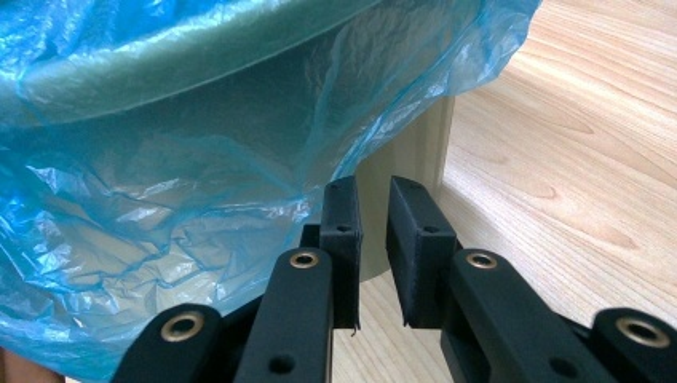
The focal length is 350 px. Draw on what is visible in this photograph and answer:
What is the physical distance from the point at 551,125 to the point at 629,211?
0.275ft

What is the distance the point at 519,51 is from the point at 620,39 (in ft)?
0.262

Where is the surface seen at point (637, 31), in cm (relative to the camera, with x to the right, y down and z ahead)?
(26.3, -14.0, 30.2)

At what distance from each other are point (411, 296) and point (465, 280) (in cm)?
1.8

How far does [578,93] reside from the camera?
280mm

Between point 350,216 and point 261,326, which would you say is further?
point 350,216

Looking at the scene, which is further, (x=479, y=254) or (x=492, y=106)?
(x=492, y=106)

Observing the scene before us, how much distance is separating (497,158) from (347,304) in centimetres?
22.6

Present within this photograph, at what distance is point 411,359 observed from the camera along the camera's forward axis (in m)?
0.202

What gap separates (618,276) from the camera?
0.656 ft

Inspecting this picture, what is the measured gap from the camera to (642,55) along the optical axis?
286 mm

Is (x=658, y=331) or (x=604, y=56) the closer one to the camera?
(x=658, y=331)

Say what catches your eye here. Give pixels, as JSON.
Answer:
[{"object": "grey-green bin", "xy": [399, 160]}]

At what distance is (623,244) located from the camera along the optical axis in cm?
20.9

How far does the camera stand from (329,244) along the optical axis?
0.249 feet

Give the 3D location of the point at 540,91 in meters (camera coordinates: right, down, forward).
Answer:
(0.171, -0.084, 0.291)

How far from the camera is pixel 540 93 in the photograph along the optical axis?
0.290 meters

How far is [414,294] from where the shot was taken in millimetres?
80
